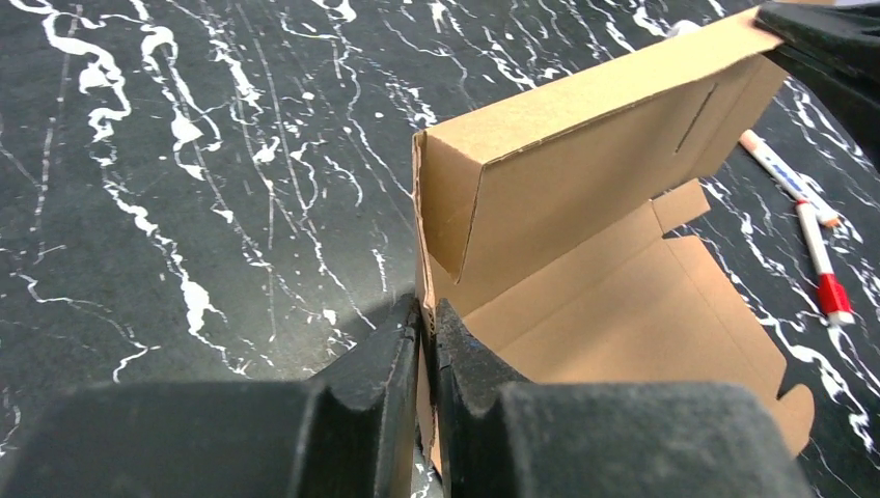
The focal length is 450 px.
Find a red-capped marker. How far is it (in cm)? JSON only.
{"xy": [835, 306], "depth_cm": 34.6}
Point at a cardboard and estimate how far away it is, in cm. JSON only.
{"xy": [600, 301], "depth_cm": 29.2}
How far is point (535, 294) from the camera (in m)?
0.28
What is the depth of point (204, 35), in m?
0.30
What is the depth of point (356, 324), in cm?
24.9
